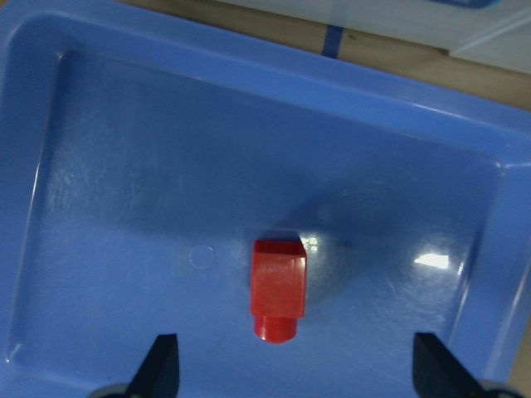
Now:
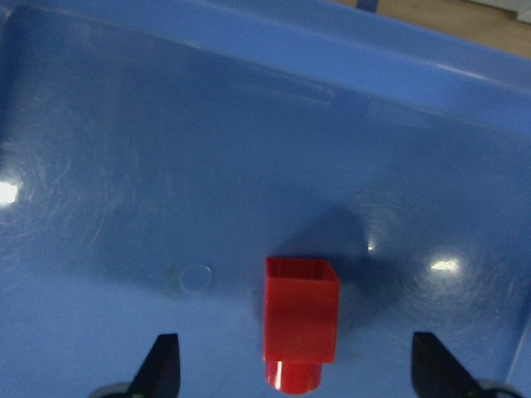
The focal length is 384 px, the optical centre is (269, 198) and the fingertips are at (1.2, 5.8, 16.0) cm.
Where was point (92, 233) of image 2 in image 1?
[122, 221]
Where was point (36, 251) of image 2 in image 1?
[79, 234]
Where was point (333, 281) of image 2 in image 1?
[305, 256]
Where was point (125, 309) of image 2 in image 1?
[147, 279]
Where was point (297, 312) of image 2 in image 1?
[276, 279]
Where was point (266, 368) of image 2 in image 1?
[254, 323]
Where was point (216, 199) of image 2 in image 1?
[217, 195]
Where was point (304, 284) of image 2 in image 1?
[282, 258]
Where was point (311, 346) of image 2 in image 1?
[287, 304]
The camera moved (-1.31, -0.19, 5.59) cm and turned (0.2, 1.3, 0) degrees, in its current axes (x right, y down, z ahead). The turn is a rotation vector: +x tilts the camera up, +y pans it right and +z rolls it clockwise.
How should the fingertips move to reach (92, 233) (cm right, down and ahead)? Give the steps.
Match in image 1: (122, 221)
Lens distortion: small
Corrected for the turn = (122, 221) rotated by (-0.2, -1.3, 0) degrees = (112, 223)
Parallax in x = 112 - 92 = 20 px
Pixels from centre = 112 - 269 = -157 px
Depth = (focal length * move right - pixels from centre * move ahead) / parallax = (384 * (-1.31) - (-157) * 5.59) / 20 = (-503.04 - (-877.63)) / 20 = 374.59 / 20 = 18.7 cm
Right of the camera = (x - centre x) * depth / focal length = (92 - 269) * 18.7 / 384 = -8.6 cm
Down from the camera = (y - centre y) * depth / focal length = (233 - 198) * 18.7 / 384 = 1.7 cm
Offset = (right, down, depth) - fingertips = (-8.6, 1.7, 18.7) - (1.2, 5.8, 16.0) = (-9.8, -4.1, 2.7) cm
If I closed now, would that point be between the fingertips? no
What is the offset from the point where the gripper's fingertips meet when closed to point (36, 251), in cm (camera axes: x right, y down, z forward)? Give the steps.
Match in image 1: (79, 234)
Lens distortion: small
Corrected for the turn = (79, 234) rotated by (-0.2, -1.3, 0) degrees = (68, 236)
Parallax in x = 68 - 36 = 32 px
Pixels from centre = 68 - 269 = -201 px
Depth = (focal length * move right - pixels from centre * move ahead) / parallax = (384 * (-1.31) - (-201) * 5.59) / 32 = (-503.04 - (-1123.59)) / 32 = 620.55 / 32 = 19.4 cm
Right of the camera = (x - centre x) * depth / focal length = (36 - 269) * 19.4 / 384 = -11.8 cm
Down from the camera = (y - centre y) * depth / focal length = (251 - 198) * 19.4 / 384 = 2.7 cm
Offset = (right, down, depth) - fingertips = (-11.8, 2.7, 19.4) - (1.2, 5.8, 16.0) = (-13.0, -3.1, 3.4) cm
If I closed now, would that point be between the fingertips? no
